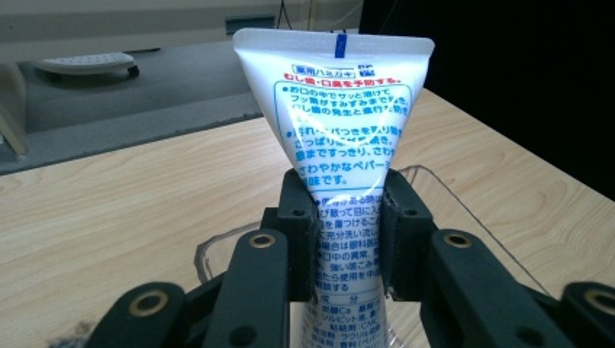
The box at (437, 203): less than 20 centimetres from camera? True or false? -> False.
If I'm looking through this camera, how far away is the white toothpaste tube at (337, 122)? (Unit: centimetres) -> 9.1 centimetres.
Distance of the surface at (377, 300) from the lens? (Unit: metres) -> 0.088 metres.
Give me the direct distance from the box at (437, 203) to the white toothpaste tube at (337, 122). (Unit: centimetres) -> 23.9 centimetres.
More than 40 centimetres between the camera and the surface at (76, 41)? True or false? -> True.
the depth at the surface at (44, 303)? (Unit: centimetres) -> 19.4 centimetres.
